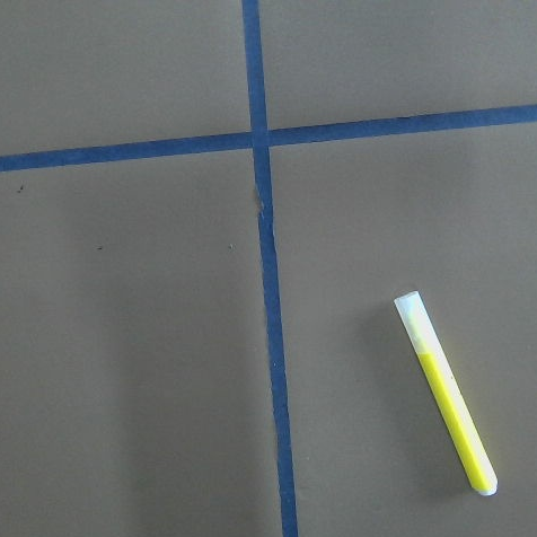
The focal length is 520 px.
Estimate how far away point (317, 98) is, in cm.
32.1
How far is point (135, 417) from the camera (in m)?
0.345
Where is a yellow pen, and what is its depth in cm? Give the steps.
Location: (474, 457)
Edges: (405, 294), (489, 494)
Size in the image = sqrt((489 - 405)**2 + (494 - 294)**2) = 217 px
True size ~ 13.6 cm
Distance = focal length * true size / size in the image = 520 * 13.6 / 217 = 32.6 cm
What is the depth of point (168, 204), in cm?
33.3
